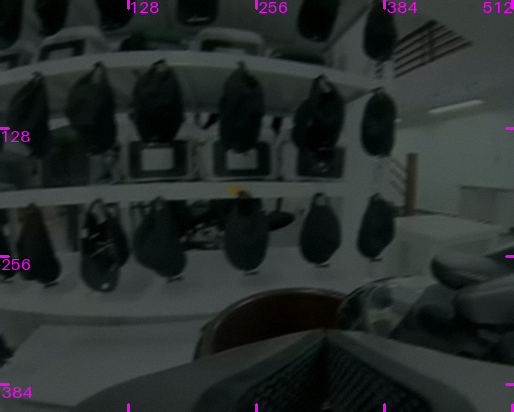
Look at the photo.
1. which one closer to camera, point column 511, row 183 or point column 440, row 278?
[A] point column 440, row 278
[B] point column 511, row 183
[A]
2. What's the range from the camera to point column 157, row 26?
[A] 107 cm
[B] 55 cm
[A]
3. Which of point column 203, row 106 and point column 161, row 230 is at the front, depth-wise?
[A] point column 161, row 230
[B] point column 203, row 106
[A]
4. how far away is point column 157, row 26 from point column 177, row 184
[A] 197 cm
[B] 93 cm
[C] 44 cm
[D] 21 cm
[B]
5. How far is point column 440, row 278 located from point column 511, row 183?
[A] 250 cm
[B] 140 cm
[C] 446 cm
[C]
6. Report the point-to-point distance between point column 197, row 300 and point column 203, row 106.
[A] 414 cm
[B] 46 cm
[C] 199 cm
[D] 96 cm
[D]
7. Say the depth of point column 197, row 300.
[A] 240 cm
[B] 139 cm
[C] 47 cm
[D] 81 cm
[D]
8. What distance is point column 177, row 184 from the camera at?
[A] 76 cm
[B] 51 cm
[A]
